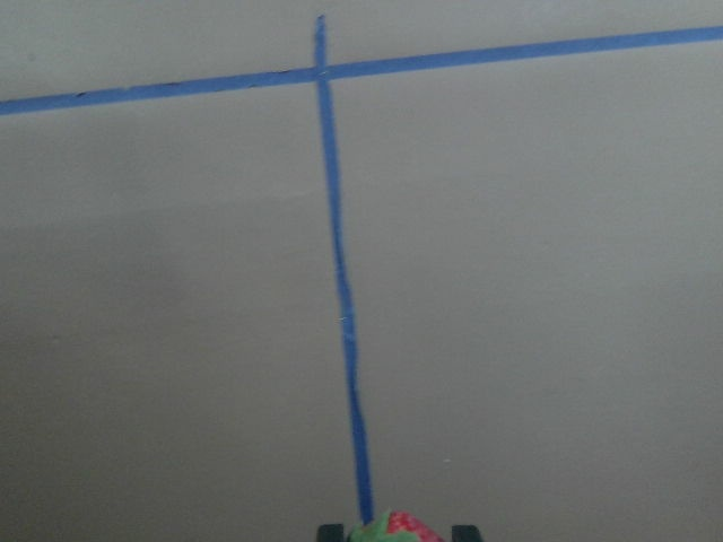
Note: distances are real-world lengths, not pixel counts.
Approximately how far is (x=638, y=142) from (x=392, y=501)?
302 millimetres

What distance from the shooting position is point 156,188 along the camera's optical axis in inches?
14.10

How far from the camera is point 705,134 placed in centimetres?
36.9

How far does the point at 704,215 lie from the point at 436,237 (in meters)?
0.190

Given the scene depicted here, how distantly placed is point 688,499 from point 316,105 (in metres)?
0.377

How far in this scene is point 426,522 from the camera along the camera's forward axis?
0.358 m

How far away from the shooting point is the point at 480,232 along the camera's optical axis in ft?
1.192

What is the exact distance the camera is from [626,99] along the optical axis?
368mm

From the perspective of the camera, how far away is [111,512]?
0.354 meters

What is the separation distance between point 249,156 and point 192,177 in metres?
0.041

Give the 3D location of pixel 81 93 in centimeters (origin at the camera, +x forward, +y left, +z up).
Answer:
(35.8, 19.1, 12.4)

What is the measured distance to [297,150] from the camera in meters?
0.361

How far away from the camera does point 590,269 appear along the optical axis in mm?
365

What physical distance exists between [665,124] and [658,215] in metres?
0.064

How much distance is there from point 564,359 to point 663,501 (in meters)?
0.122

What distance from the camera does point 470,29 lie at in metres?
0.366

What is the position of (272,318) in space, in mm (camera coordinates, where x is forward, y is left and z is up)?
(359, 61, -31)

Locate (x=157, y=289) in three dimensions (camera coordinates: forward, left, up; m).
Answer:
(0.357, 0.139, -0.011)
